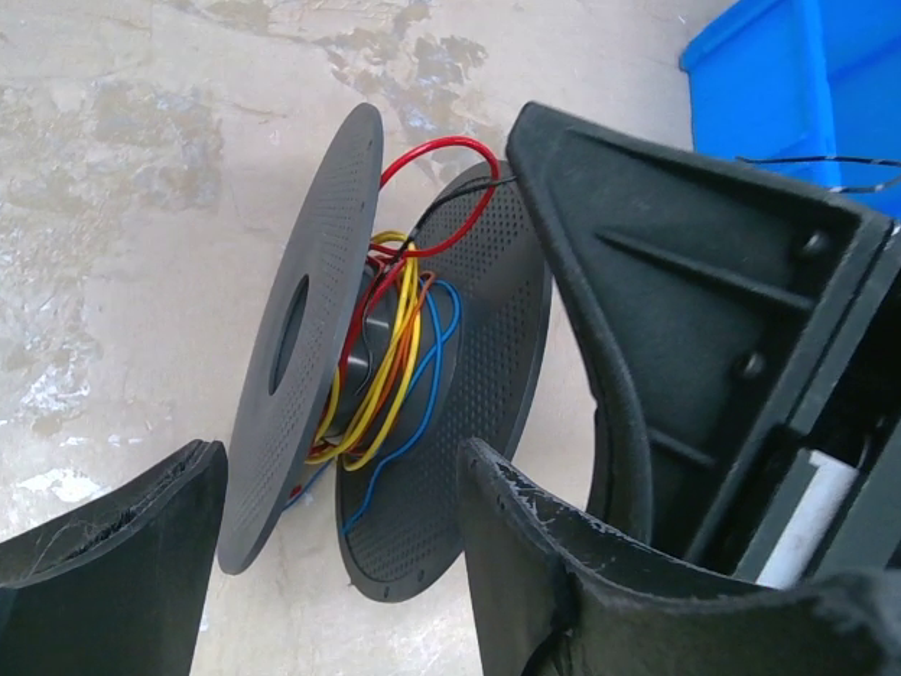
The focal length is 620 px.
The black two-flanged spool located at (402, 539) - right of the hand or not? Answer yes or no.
yes
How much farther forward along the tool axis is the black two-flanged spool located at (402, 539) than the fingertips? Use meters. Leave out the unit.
0.030
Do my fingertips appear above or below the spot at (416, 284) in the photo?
below
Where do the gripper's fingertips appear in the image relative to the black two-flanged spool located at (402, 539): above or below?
above
